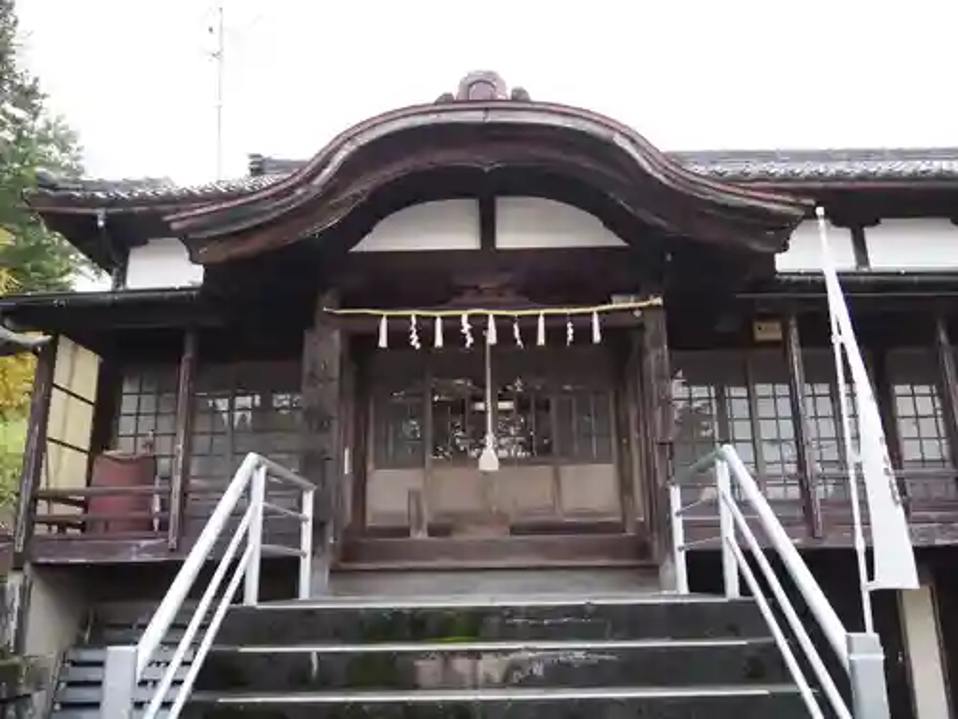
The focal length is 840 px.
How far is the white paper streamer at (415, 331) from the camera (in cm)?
784.4
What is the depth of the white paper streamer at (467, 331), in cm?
797.3
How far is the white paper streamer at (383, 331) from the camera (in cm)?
777.0
